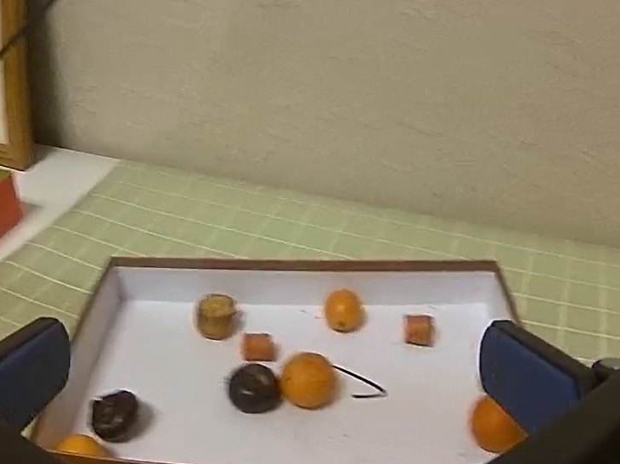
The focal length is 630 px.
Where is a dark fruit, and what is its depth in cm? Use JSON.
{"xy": [252, 386], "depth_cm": 41.6}
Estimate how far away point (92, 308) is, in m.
0.471
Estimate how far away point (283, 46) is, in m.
0.658
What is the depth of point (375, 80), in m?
0.636
